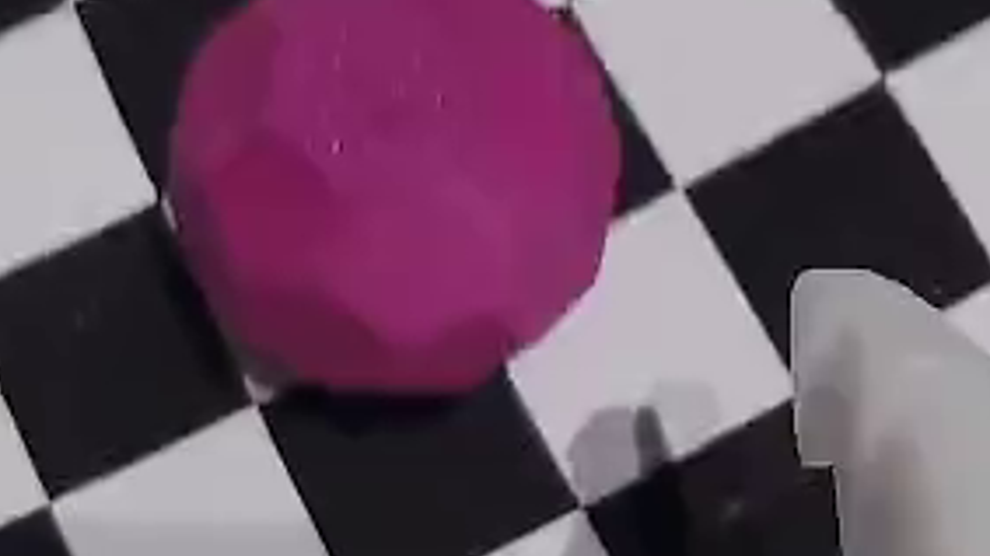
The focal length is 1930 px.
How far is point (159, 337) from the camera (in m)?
0.156
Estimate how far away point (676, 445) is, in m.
0.153
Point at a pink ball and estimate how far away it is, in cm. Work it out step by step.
Pixel: (397, 134)
Edge pixels: (174, 152), (613, 192)
Span in the image = sqrt((613 - 174)**2 + (192 - 152)**2) = 441 px
Actual span ~ 3.2 cm
Distance = focal length * actual span / span in the image = 1930 * 3.2 / 441 = 14.0 cm
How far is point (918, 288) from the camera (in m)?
0.159
